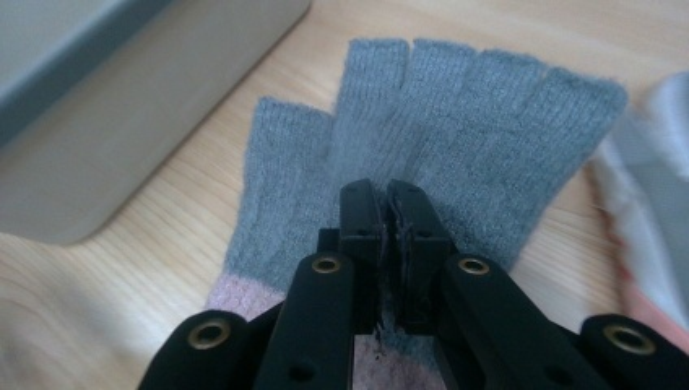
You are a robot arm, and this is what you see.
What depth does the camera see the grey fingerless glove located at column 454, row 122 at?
~0.117 meters.
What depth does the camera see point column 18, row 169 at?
~0.152 meters.
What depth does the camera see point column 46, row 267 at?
~0.201 meters.
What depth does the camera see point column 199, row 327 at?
~0.055 meters.
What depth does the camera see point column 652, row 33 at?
~0.214 meters.
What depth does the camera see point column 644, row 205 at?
~0.142 meters.
